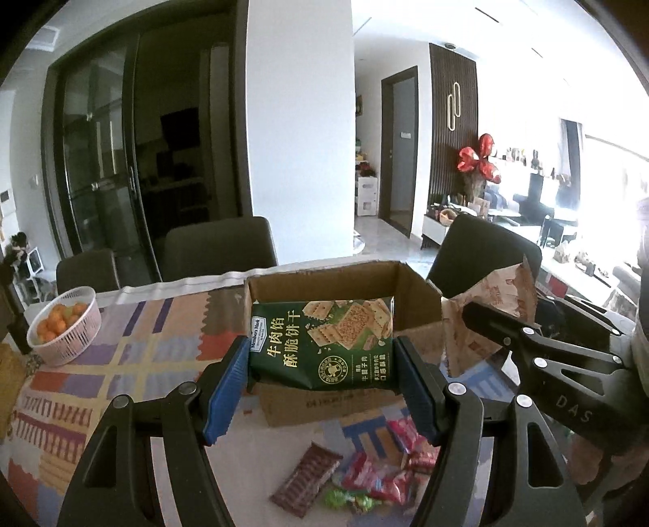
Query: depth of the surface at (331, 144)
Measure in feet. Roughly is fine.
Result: 4 ft
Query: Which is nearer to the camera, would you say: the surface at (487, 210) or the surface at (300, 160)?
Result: The surface at (300, 160)
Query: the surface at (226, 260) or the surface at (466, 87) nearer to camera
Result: The surface at (226, 260)
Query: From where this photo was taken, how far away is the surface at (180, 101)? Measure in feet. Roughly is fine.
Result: 4 ft
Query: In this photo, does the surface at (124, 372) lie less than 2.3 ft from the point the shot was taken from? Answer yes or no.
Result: Yes
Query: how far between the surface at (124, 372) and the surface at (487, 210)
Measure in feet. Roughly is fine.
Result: 10 ft
